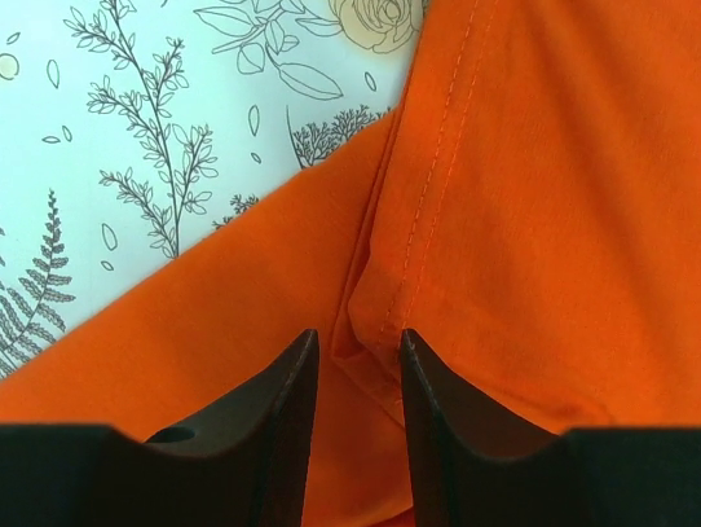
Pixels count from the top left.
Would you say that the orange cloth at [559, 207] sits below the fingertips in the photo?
No.
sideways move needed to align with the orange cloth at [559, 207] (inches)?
Roughly 2.4 inches right.
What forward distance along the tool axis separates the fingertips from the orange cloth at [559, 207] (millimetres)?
Roughly 34 millimetres.
